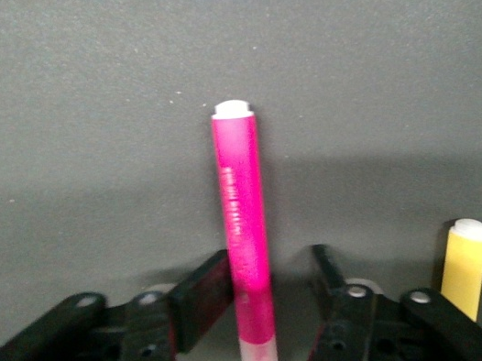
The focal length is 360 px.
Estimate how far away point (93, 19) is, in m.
0.138
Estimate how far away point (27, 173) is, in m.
0.143
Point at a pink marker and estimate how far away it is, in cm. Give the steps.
Pixel: (242, 206)
Edges: (226, 233), (266, 229)
Size in pixels = √((266 − 226)² + (233 − 229)²) = 40 px
True size ≈ 1.5 cm
Depth = focal length × true size ÷ size in pixels = 360 × 1.5 ÷ 40 = 13.5 cm
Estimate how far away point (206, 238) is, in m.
0.152
